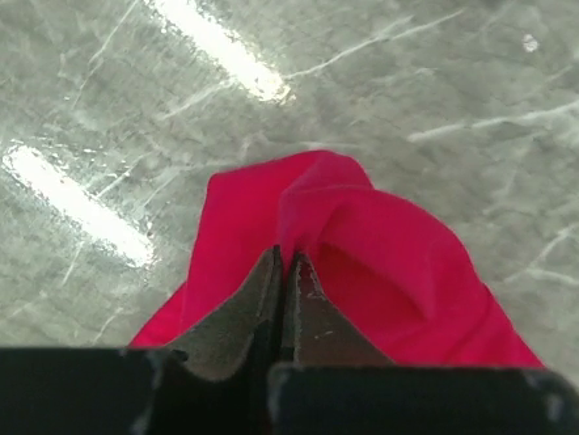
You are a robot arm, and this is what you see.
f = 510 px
### I'd like to know the distance between the spot at pixel (261, 79) and the spot at pixel (279, 77). (Unit: mm) Just the number.
7

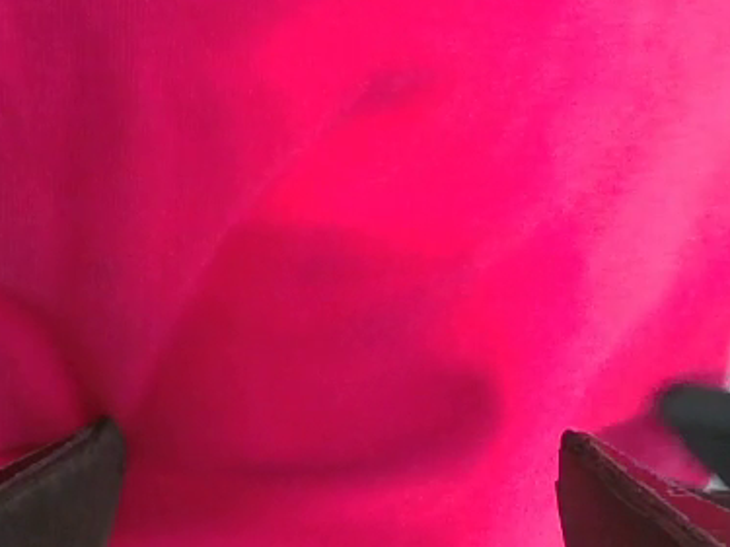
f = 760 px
### I'd like to know the distance between the spot at pixel (602, 158) and the spot at pixel (314, 427). (Unit: mm) Just the number.
95

